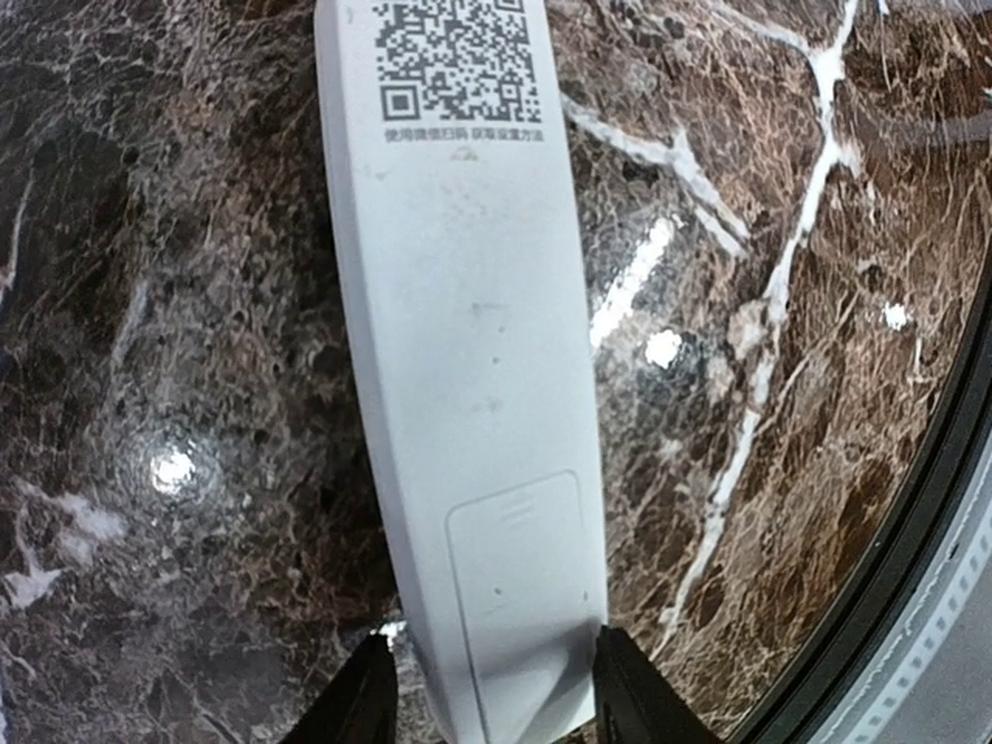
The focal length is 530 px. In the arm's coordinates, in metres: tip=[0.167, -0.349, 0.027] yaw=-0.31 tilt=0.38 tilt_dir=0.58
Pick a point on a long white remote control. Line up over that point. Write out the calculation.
Long white remote control: pixel (450, 174)
Going straight down, the gripper lands at: (495, 656)
Offset right in the picture: about -0.008 m
Offset up in the picture: about 0.085 m
Picture right, in the arm's axes = (cos(yaw), sin(yaw)) = (cos(-0.31), sin(-0.31)) = (0.952, -0.305)
Picture up, in the arm's axes = (-sin(yaw), cos(yaw)) = (0.305, 0.952)
Move = offset right * picture right + offset up * picture up = -0.008 * (0.952, -0.305) + 0.085 * (0.305, 0.952) = (0.018, 0.083) m
Goal = tip + move = (0.167, -0.349) + (0.018, 0.083) = (0.185, -0.266) m
Length of the move = sqrt(0.018^2 + 0.083^2) = 0.085 m
Lined up before the move (within 0.02 m)? 0.085 >= 0.02, so no
